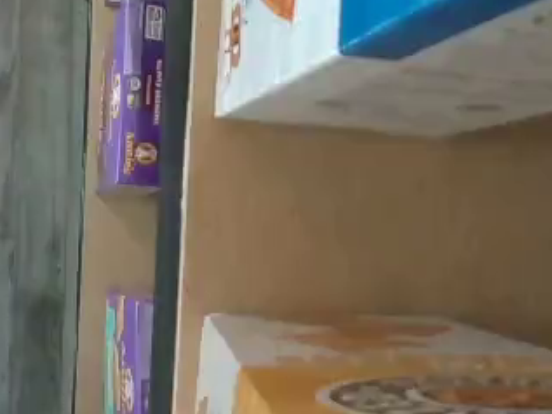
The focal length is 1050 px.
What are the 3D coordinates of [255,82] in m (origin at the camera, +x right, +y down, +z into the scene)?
(-0.005, -0.032, 0.268)

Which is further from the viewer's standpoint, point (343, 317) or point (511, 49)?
point (343, 317)

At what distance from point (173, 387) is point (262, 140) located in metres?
0.09

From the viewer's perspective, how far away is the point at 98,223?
969 mm

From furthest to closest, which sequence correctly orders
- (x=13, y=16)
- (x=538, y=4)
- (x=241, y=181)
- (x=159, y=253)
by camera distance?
(x=13, y=16), (x=159, y=253), (x=241, y=181), (x=538, y=4)

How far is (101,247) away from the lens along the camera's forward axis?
970mm

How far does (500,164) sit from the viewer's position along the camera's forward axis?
0.35 meters

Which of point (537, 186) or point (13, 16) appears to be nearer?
point (537, 186)

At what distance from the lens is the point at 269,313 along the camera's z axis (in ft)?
1.08

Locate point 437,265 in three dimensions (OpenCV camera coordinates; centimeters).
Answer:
(5.3, 1.9, 34.2)

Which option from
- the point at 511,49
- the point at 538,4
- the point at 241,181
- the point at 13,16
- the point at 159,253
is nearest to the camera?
the point at 538,4

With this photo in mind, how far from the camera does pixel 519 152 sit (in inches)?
13.72

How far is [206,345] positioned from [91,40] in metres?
0.72

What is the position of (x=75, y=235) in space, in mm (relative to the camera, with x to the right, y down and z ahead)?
(-198, 28, 1030)

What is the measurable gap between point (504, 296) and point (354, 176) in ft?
0.21

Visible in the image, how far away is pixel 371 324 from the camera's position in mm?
308

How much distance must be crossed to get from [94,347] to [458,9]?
84.3 cm

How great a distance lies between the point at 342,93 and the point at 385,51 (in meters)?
0.06

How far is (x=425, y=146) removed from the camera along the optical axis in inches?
13.41

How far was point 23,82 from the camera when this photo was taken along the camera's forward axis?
1.02 m

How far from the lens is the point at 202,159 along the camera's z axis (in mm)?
323

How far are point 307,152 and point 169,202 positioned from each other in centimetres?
5.4
